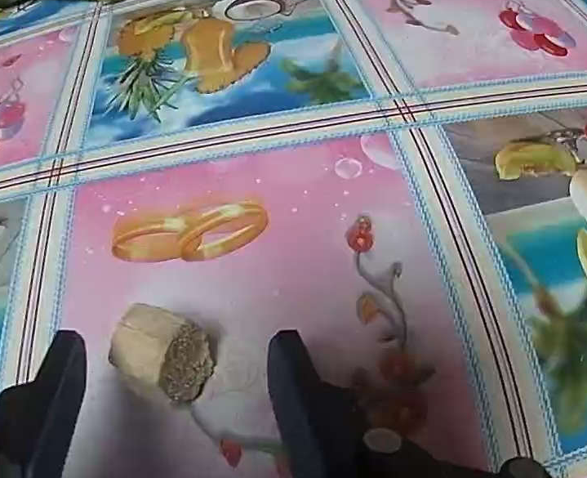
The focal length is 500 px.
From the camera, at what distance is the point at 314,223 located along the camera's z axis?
16.2cm

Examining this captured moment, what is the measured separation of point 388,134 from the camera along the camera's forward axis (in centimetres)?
18.2

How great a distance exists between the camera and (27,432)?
7.4cm

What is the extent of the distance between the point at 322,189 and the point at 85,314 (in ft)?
0.29

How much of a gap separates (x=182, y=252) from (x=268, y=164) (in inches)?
1.79

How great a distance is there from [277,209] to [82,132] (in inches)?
3.82

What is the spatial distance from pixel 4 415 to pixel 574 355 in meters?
0.14

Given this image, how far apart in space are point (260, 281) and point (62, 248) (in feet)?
0.23

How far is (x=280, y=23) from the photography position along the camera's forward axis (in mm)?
237

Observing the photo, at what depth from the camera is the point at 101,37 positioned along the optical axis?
9.77 inches

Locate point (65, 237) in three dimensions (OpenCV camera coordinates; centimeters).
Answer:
(-8.0, 0.0, 16.4)

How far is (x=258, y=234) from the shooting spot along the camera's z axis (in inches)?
6.32

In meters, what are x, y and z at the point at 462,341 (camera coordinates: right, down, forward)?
(0.049, 0.028, 0.135)

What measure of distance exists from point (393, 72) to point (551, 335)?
0.13 m

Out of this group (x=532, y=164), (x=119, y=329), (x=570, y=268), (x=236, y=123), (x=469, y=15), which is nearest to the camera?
(x=119, y=329)

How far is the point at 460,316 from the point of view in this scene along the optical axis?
0.14 m

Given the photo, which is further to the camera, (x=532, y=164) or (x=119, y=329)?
(x=532, y=164)

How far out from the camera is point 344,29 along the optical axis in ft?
0.75

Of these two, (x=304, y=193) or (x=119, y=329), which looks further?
(x=304, y=193)

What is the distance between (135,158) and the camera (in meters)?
0.18

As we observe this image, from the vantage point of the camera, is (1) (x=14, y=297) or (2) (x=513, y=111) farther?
(2) (x=513, y=111)

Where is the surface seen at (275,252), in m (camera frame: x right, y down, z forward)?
(-0.006, 0.004, 0.156)

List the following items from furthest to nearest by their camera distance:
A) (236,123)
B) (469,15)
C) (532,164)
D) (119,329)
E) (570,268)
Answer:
(469,15) → (236,123) → (532,164) → (570,268) → (119,329)
